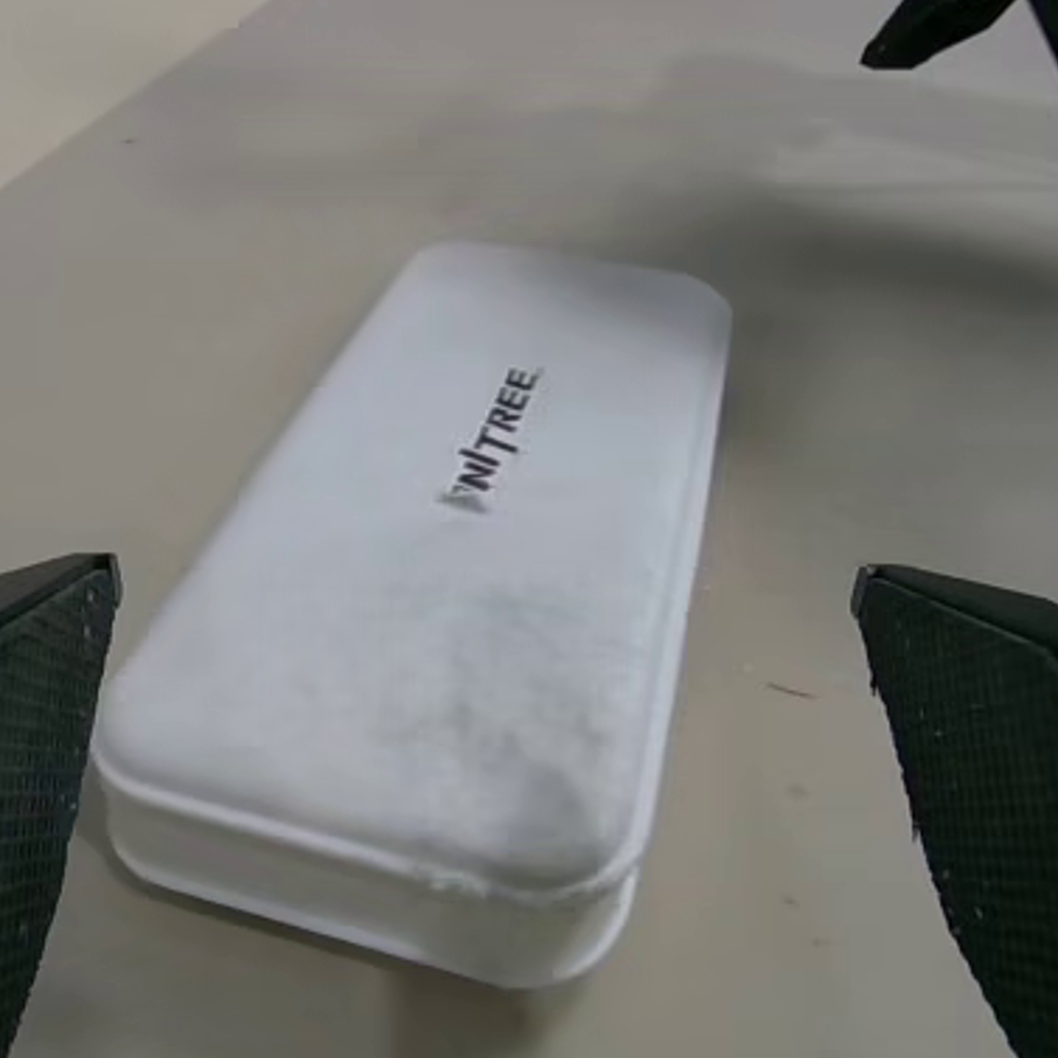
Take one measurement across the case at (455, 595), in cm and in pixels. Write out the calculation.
Real size ≈ 8.3 cm
Endpoints: (215, 533), (682, 655)
Size in pixels = sqrt((682 - 215)^2 + (655 - 533)^2) = 483 px
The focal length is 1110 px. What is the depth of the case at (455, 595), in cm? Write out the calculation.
Distance = focal length * real size / size in pixels = 1110 * 8.3 / 483 = 19.1 cm
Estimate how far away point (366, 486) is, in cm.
21.1
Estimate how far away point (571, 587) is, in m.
0.187
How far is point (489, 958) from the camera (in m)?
0.155
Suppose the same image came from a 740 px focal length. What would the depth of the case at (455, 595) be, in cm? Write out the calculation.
Distance = focal length * real size / size in pixels = 740 * 8.3 / 483 = 12.7 cm
